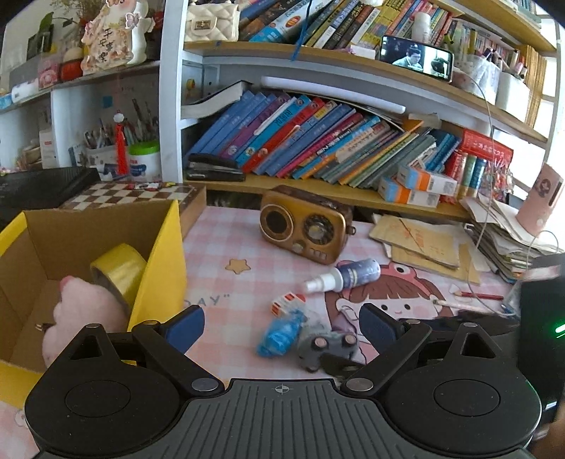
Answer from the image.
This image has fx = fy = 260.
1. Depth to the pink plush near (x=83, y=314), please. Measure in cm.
That's 18.1 cm.
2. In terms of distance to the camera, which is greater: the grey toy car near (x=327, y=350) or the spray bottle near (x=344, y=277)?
I think the spray bottle.
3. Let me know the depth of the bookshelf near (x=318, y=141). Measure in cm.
The depth is 54.4 cm.
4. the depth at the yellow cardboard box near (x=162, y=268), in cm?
20.7 cm from the camera.
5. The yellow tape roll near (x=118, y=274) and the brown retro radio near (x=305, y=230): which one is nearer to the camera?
The yellow tape roll is closer.
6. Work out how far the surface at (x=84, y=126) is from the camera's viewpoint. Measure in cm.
It's 59.5 cm away.
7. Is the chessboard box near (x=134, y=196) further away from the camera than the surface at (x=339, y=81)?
Nope.
